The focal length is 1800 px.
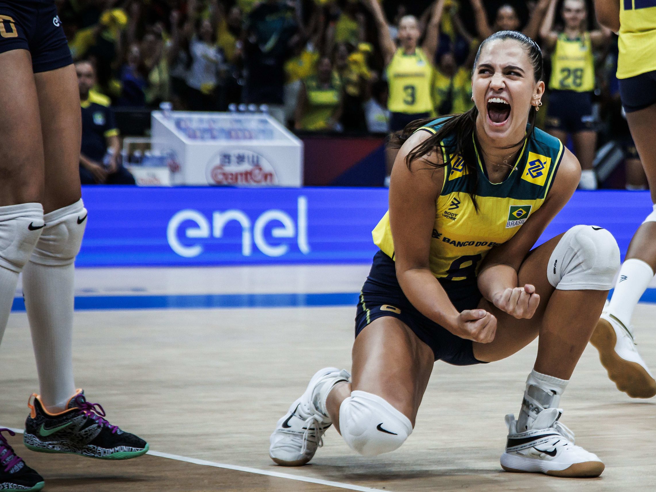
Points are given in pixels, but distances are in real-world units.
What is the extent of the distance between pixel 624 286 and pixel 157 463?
2039 millimetres

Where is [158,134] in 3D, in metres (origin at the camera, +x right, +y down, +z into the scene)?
(-1.48, -0.98, 15.72)

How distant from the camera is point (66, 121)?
441 centimetres

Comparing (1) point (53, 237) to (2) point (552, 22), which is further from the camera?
(2) point (552, 22)

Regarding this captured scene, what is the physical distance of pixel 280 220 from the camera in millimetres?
14303

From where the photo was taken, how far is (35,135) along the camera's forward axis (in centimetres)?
408

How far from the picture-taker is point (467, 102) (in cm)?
1943

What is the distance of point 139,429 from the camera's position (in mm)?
4880

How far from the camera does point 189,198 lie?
545 inches

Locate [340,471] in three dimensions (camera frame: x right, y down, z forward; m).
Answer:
(0.03, 0.53, 4.27)

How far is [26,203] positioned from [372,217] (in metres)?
11.0

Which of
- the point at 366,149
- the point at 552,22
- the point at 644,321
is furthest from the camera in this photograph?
the point at 552,22

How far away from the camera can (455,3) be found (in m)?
21.3

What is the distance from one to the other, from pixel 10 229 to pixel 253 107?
41.5 ft

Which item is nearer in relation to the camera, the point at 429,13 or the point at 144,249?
the point at 144,249

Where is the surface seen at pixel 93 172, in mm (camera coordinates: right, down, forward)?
(-1903, -595, 14599)

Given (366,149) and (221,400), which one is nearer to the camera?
(221,400)

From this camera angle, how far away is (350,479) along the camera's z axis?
411cm

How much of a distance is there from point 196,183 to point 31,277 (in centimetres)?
1090

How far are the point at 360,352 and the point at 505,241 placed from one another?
0.53 m

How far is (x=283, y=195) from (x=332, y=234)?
0.68 meters

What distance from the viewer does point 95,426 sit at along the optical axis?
4317 millimetres

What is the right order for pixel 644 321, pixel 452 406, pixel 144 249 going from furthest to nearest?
1. pixel 144 249
2. pixel 644 321
3. pixel 452 406
